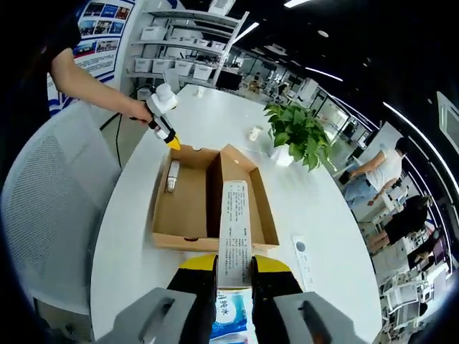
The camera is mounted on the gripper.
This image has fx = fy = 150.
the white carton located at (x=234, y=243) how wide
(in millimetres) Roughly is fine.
26mm

